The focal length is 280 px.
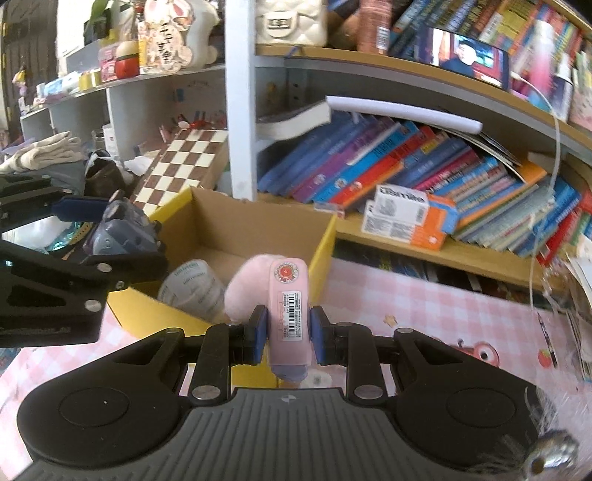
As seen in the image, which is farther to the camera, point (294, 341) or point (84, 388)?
point (294, 341)

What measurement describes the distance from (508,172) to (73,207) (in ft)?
1.930

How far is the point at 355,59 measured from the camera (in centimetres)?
29.4

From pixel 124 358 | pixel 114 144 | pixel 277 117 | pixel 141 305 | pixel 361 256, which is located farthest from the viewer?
pixel 114 144

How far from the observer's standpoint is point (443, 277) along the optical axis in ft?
1.733

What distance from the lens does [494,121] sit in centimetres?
41.9

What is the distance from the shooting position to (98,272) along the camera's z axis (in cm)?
10.5

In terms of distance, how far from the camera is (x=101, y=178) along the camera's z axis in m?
0.417

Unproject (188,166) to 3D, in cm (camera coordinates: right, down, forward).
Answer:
(-17.7, -14.6, 46.4)

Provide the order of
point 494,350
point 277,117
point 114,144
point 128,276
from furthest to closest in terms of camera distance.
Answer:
point 114,144 > point 277,117 > point 494,350 > point 128,276

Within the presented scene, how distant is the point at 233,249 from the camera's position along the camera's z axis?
0.451 metres

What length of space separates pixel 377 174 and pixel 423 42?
9.53 inches

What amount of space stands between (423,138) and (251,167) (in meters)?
0.285

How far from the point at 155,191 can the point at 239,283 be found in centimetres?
28.2

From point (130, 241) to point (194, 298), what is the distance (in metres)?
0.192

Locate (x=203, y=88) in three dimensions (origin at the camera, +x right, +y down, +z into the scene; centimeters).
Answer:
(-23.5, -44.7, 66.1)

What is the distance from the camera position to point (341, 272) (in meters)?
0.437

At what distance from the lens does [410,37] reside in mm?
295

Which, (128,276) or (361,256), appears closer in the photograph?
(128,276)

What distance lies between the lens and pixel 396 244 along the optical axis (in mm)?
435

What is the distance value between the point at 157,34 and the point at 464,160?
1.831ft

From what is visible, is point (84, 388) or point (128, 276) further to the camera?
point (128, 276)

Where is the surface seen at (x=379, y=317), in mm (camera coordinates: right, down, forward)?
(130, 99, 365)
